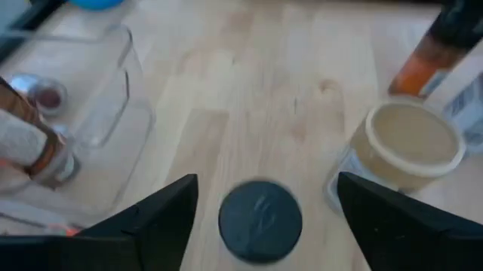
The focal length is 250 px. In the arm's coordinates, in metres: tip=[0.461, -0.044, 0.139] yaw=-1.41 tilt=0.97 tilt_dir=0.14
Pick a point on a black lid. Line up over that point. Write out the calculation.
Black lid: at (260, 220)
Where the gripper would land: (261, 203)
Gap right in the picture ≈ 0.000 m
Gap up in the picture ≈ -0.009 m
Picture right, in the arm's axes = (cos(yaw), sin(yaw)) = (cos(-1.41), sin(-1.41)) = (0.160, -0.987)
Picture up, in the arm's axes = (-sin(yaw), cos(yaw)) = (0.987, 0.160)
Move = gap right · picture right + gap up · picture up = 0.000 · (0.160, -0.987) + (-0.009) · (0.987, 0.160) = (-0.009, -0.001) m
New position = tip + move = (0.461, -0.044) + (-0.009, -0.001) = (0.452, -0.045) m
Length of the move = √((-0.009)² + (-0.001)²) = 0.009 m
Lined up before the move (within 0.02 m)? 0.009 < 0.02, so yes
